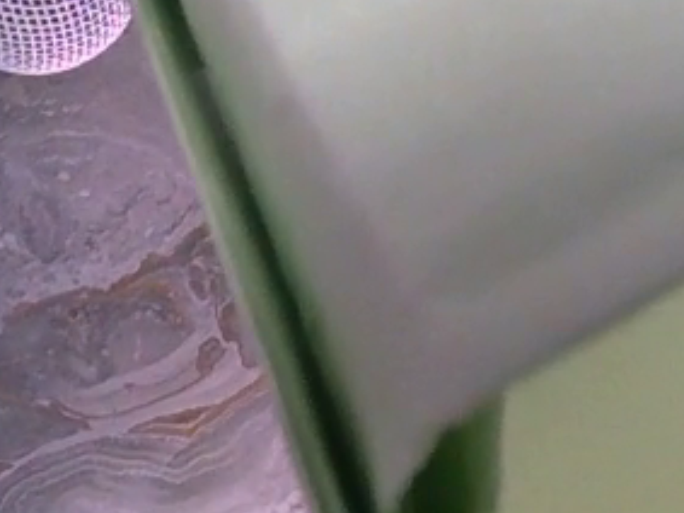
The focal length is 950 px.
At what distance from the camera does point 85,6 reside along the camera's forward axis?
216 mm

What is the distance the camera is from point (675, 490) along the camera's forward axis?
0.416 ft

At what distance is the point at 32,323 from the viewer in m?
0.250

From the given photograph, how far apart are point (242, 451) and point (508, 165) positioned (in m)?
0.218

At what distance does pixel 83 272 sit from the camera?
25.3 centimetres

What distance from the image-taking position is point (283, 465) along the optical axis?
260 mm

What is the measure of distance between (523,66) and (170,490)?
222 millimetres

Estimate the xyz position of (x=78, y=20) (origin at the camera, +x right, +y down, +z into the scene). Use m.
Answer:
(-0.059, -0.053, 0.217)

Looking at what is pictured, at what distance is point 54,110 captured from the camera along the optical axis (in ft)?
0.829

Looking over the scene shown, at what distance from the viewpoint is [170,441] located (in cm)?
25.5

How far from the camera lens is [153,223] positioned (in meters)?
0.256

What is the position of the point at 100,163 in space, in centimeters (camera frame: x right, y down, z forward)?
(-6.4, -2.5, 25.4)

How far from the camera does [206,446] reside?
10.11 inches

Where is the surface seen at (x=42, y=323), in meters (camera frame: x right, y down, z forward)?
(-0.077, 0.017, 0.251)
